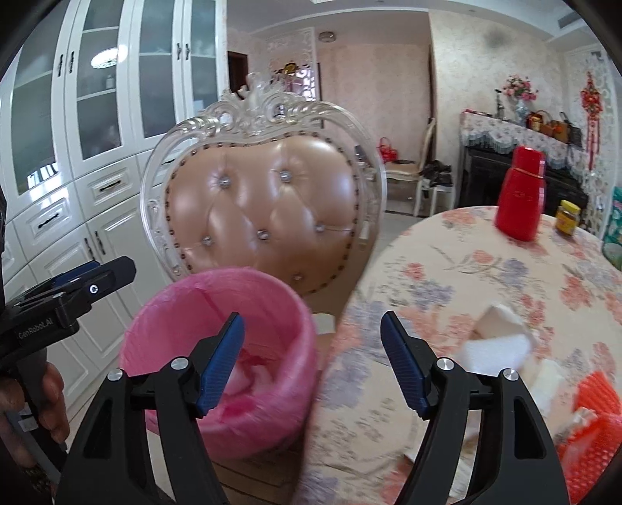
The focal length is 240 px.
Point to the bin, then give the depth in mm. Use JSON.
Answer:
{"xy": [252, 427], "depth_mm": 151}

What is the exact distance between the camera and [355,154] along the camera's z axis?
47.7cm

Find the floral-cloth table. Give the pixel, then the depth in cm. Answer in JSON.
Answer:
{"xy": [486, 279], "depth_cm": 33.2}

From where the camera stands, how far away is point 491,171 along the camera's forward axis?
161.6 centimetres

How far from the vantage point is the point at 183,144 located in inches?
17.35

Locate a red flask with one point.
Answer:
[521,198]

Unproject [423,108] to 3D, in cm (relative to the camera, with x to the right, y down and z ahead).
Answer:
(172.0, -229.0, 290.8)

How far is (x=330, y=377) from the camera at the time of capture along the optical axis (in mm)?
226

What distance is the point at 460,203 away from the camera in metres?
2.057

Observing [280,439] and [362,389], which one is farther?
[362,389]

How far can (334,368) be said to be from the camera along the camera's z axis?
23.5 centimetres

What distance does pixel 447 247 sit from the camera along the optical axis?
1.410 ft

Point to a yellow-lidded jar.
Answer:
(568,217)

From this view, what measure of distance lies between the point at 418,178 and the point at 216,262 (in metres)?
2.421

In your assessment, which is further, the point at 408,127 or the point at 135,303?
the point at 408,127

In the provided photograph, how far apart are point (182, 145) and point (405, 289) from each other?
53.6 centimetres

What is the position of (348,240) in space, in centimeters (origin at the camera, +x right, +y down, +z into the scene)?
(8.2, -3.6, 53.4)

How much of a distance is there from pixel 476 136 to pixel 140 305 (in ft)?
9.516

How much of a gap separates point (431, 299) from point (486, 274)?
14.7 cm

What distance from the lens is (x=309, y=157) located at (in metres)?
0.459

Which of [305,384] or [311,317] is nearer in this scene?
[305,384]
